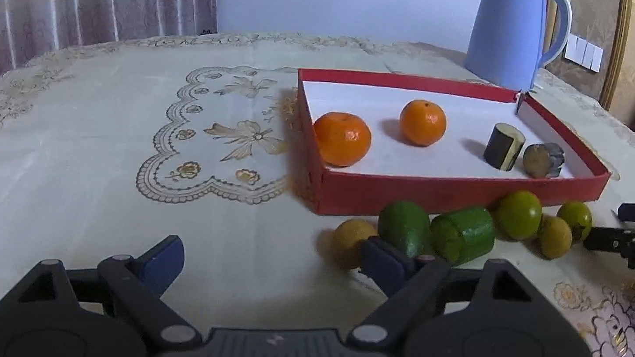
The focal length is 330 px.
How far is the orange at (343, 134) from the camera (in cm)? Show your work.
True size ≈ 4.1 cm
Endpoints: (337, 112), (351, 164)
Size in the image = √((351 − 337)² + (164 − 112)²) = 54 px
Distance = focal length × true size ÷ size in the image = 330 × 4.1 ÷ 54 = 25.1 cm
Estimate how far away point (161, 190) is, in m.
0.217
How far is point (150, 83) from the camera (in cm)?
38.8
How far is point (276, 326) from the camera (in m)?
0.136
